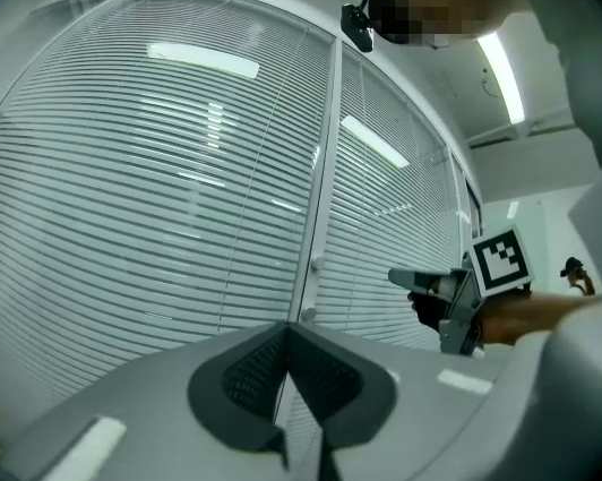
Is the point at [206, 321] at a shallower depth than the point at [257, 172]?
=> Yes
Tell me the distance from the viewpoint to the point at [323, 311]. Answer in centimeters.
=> 41.7
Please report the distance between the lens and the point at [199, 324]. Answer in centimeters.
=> 28.3
